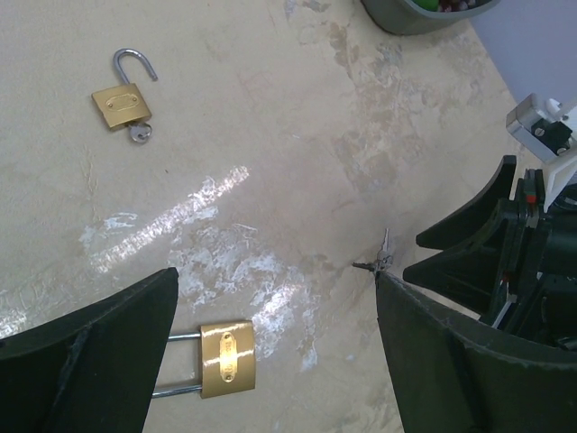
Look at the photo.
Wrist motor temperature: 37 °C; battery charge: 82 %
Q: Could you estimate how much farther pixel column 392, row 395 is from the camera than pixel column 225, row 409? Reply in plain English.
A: The depth of pixel column 392, row 395 exceeds that of pixel column 225, row 409 by 7.8 centimetres.
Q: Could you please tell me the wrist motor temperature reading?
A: 37 °C
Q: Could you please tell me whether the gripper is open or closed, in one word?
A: Open
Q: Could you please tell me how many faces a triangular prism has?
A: Five faces
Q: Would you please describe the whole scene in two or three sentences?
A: Two brass padlocks rest on a worn, pale surface with scuffed, shiny patches. A dark container holding something green is partly visible at the top, and a black mechanical device with a metallic part is on the right. Two dark gripper fingers reach in from the bottom of the view.
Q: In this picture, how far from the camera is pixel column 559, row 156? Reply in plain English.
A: Pixel column 559, row 156 appears at a camera distance of 23.4 centimetres.
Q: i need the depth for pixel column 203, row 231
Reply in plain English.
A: As far as I can tell, pixel column 203, row 231 is 31.3 centimetres from the camera.
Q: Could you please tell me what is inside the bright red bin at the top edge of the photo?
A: The bin is dark grey, not red; something green is inside.
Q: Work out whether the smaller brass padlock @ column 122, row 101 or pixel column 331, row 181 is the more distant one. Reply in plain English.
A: Measured from the camera, the farther of the smaller brass padlock @ column 122, row 101 and pixel column 331, row 181 is pixel column 331, row 181.
